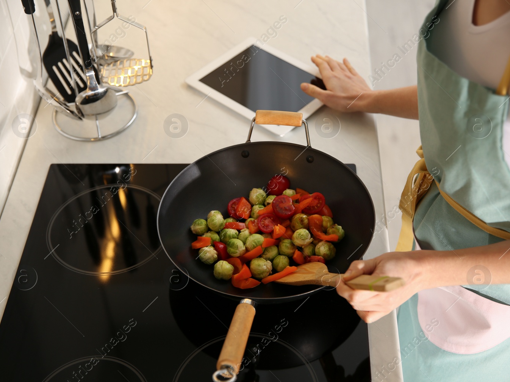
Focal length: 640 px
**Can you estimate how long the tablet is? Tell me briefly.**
Approximately 24.5 cm.

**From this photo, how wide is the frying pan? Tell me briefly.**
It's about 27.0 cm across.

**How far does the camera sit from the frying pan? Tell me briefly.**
97.3 cm or so.

